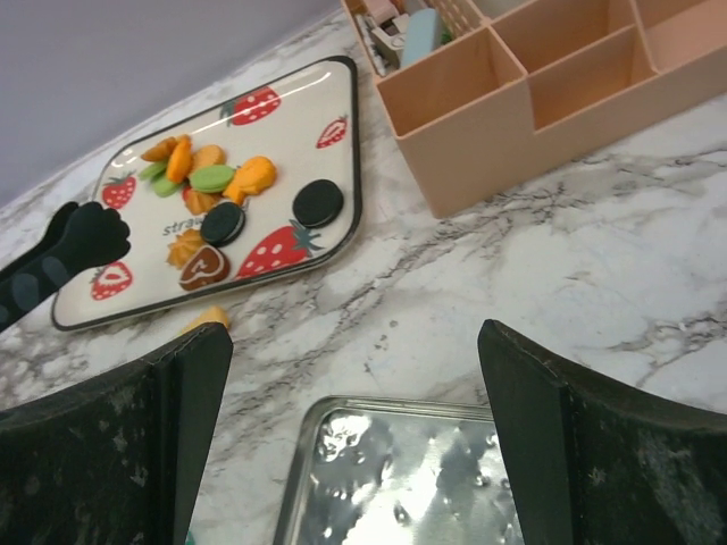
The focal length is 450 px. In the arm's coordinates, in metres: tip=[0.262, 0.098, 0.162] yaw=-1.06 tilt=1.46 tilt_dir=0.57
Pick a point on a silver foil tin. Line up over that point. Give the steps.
Silver foil tin: at (387, 471)
Spot straight below the gripper: (462, 431)
Gap right in the picture ≈ -0.047 m
Gap up in the picture ≈ -0.019 m
Picture right, in the arm's axes = (cos(yaw), sin(yaw)) = (cos(-1.06), sin(-1.06)) = (0.489, -0.872)
Picture up, in the arm's axes = (-sin(yaw), cos(yaw)) = (0.872, 0.489)
Move = gap right · picture right + gap up · picture up = -0.047 · (0.489, -0.872) + (-0.019) · (0.872, 0.489) = (-0.040, 0.032) m
Goal = tip + move = (0.262, 0.098) + (-0.040, 0.032) = (0.222, 0.130) m
Length of the move = √((-0.040)² + 0.032²) = 0.051 m
Lined up to begin with (within 0.02 m)? 0.051 ≥ 0.02, so no
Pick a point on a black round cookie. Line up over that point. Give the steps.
Black round cookie: at (319, 201)
Spot straight below the gripper: (462, 431)
Gap right in the picture ≈ -0.093 m
Gap up in the picture ≈ 0.194 m
Picture right, in the arm's axes = (cos(yaw), sin(yaw)) = (cos(-1.06), sin(-1.06)) = (0.489, -0.872)
Picture up, in the arm's axes = (-sin(yaw), cos(yaw)) = (0.872, 0.489)
Move = gap right · picture right + gap up · picture up = -0.093 · (0.489, -0.872) + 0.194 · (0.872, 0.489) = (0.124, 0.176) m
Goal = tip + move = (0.262, 0.098) + (0.124, 0.176) = (0.386, 0.274) m
Length of the move = √(0.124² + 0.176²) = 0.215 m
Lined up to begin with (within 0.02 m)? 0.215 ≥ 0.02, so no
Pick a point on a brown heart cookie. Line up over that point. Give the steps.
Brown heart cookie: at (208, 267)
Spot straight below the gripper: (462, 431)
Gap right in the picture ≈ -0.205 m
Gap up in the picture ≈ 0.158 m
Picture right, in the arm's axes = (cos(yaw), sin(yaw)) = (cos(-1.06), sin(-1.06)) = (0.489, -0.872)
Picture up, in the arm's axes = (-sin(yaw), cos(yaw)) = (0.872, 0.489)
Move = gap right · picture right + gap up · picture up = -0.205 · (0.489, -0.872) + 0.158 · (0.872, 0.489) = (0.038, 0.256) m
Goal = tip + move = (0.262, 0.098) + (0.038, 0.256) = (0.300, 0.354) m
Length of the move = √(0.038² + 0.256²) = 0.259 m
Lined up to begin with (within 0.02 m)? 0.259 ≥ 0.02, so no
